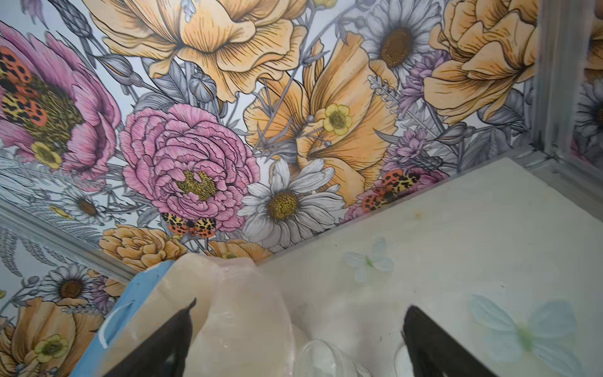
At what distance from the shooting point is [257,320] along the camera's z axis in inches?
10.65

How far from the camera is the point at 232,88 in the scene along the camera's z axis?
0.411 metres

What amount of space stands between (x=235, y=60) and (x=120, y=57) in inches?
8.17

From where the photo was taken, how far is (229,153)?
49.4 centimetres

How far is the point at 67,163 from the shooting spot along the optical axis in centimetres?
50.5

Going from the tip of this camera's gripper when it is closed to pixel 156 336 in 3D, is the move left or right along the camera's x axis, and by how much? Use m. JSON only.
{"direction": "left", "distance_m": 0.051}

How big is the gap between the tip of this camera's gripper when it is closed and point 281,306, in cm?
24.4

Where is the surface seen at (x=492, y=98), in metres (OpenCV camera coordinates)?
(0.387, -0.181, 0.416)

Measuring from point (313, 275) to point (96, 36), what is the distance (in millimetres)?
615

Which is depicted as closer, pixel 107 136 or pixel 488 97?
pixel 488 97

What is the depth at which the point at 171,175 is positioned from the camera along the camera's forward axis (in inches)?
20.80

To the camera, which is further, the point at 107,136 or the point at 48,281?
the point at 48,281

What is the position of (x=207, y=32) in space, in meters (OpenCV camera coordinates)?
(-0.150, -0.260, 0.359)

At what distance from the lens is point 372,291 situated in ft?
1.415

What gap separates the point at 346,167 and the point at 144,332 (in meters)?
0.496

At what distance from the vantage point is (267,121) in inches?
17.70

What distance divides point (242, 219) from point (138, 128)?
31.7cm

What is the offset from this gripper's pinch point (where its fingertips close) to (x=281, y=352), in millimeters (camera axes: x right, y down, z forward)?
(-21, 147, 191)

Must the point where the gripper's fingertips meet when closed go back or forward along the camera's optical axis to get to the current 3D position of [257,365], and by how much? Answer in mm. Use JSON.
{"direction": "forward", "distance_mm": 158}

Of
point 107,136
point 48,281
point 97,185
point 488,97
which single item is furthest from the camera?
point 48,281

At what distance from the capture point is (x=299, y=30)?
1.168ft

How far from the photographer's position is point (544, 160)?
415mm

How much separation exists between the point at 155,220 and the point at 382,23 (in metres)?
0.703

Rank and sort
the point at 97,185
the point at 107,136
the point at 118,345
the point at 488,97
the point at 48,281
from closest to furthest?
the point at 118,345
the point at 488,97
the point at 107,136
the point at 97,185
the point at 48,281

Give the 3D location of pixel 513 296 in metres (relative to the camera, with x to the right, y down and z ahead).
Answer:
(0.325, 0.138, 0.315)

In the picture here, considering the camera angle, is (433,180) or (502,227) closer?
(502,227)

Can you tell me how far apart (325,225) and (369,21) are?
452mm
